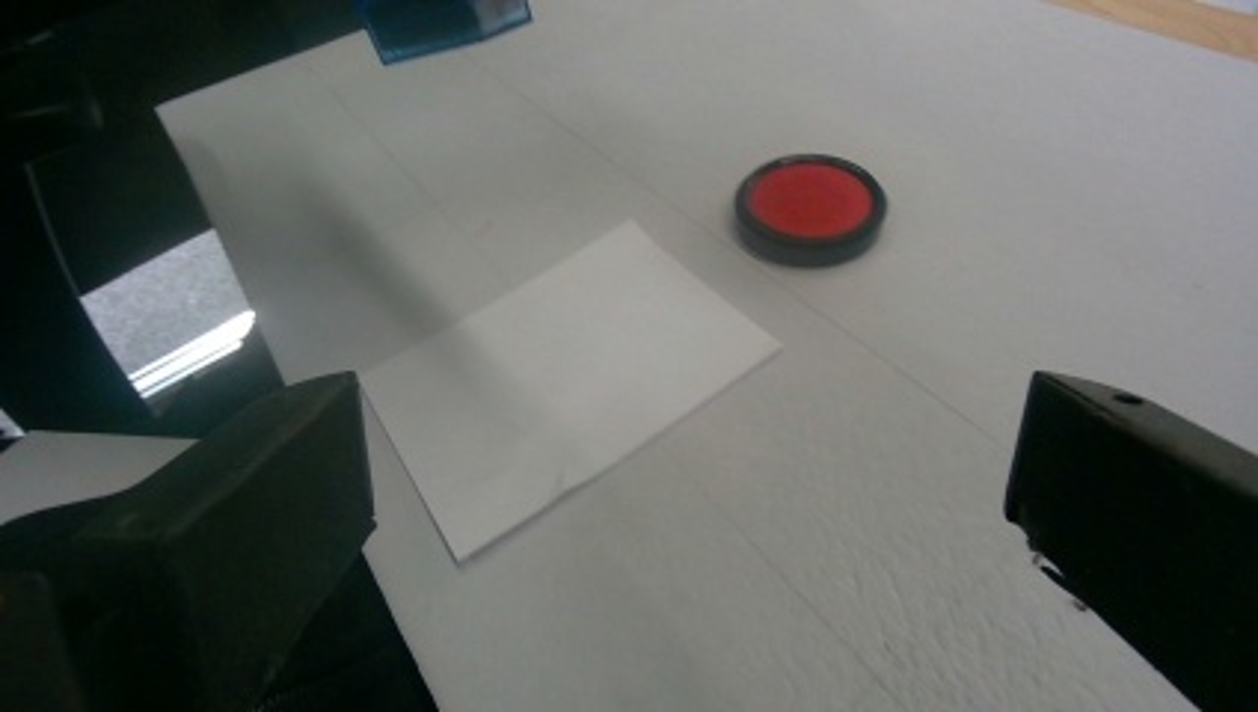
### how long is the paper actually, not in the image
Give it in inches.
5.8 inches

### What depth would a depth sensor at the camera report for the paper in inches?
10.4 inches

